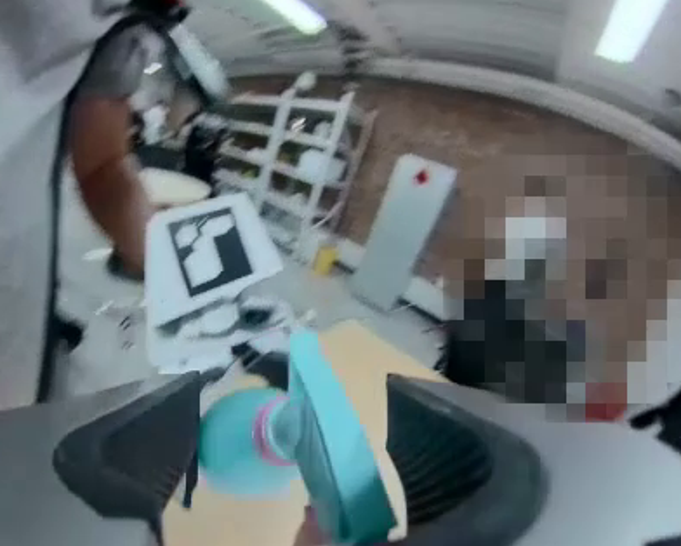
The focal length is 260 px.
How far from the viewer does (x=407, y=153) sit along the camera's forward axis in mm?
2917

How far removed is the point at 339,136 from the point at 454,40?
5.480 feet

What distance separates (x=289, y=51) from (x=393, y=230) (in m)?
3.101

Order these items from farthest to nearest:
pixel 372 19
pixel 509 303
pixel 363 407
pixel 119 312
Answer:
pixel 372 19 > pixel 119 312 > pixel 509 303 > pixel 363 407

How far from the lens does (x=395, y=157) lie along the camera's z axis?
3003 millimetres

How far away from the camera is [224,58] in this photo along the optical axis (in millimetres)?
3937

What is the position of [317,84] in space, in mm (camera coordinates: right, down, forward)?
(-256, -2804, 3360)

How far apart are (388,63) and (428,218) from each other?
1829 mm

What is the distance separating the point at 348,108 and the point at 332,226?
1.513 meters

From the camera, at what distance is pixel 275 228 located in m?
3.422

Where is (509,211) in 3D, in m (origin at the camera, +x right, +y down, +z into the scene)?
(1.711, -0.579, 2.449)

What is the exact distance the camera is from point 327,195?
3510 millimetres

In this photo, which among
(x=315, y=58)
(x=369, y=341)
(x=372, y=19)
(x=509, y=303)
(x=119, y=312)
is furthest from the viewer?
(x=315, y=58)

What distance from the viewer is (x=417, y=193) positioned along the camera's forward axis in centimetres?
234.8

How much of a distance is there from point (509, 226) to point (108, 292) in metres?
3.581

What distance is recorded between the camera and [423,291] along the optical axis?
3022 mm

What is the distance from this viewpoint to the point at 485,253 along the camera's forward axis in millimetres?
2643

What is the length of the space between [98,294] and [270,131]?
9.834 ft

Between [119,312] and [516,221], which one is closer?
[119,312]

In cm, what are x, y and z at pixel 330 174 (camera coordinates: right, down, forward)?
(-9.2, -118.1, 304.7)

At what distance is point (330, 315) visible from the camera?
2368 millimetres

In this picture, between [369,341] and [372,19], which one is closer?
[369,341]
